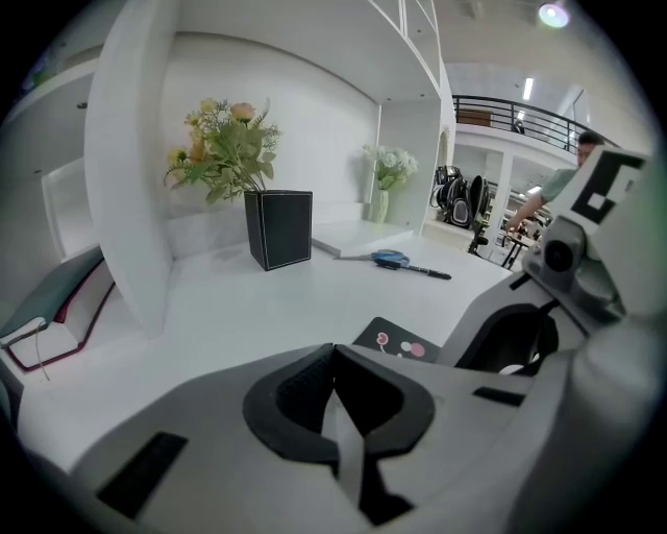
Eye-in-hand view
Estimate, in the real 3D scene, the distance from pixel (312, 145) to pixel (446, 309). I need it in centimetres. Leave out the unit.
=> 49.9
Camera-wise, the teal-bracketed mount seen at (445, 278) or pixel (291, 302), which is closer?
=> Can't see any teal-bracketed mount.
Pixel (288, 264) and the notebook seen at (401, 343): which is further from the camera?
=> pixel (288, 264)
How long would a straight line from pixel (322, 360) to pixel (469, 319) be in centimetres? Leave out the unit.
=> 10.2
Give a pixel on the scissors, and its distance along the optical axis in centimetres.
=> (388, 258), 30.6 centimetres
